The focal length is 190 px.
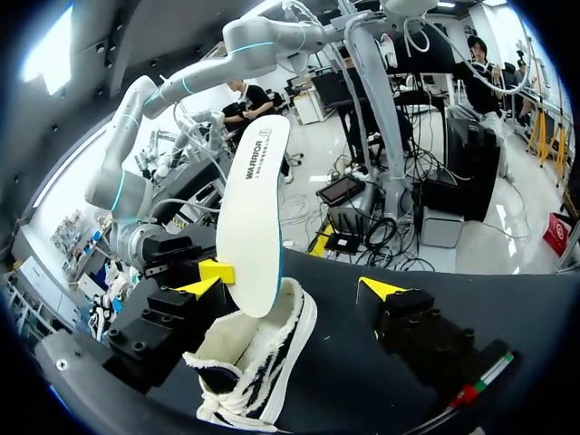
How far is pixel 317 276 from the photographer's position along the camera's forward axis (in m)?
0.288

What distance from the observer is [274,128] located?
0.215m

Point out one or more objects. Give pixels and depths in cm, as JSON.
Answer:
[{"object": "insole", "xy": [252, 213], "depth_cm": 19.1}]

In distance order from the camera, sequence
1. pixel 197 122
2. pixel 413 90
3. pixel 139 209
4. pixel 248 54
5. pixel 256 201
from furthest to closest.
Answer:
pixel 197 122 → pixel 413 90 → pixel 248 54 → pixel 139 209 → pixel 256 201

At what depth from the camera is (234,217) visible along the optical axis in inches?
7.90

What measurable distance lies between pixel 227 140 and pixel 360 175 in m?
1.584

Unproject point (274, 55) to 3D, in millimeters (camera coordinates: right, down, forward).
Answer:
(-46, -408, 372)

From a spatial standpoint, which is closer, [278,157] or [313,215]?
[278,157]

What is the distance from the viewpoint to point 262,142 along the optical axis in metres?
0.214

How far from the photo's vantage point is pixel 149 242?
0.774ft

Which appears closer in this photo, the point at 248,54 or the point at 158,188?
the point at 248,54

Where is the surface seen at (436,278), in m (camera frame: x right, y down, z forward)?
(0.199, 0.091, 0.197)

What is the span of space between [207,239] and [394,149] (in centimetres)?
86.9

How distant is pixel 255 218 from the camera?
18.9cm

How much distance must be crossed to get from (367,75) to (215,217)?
1.910 meters

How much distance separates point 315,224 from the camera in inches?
59.46

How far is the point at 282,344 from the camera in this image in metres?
0.150

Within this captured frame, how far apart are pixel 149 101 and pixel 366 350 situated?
838 millimetres
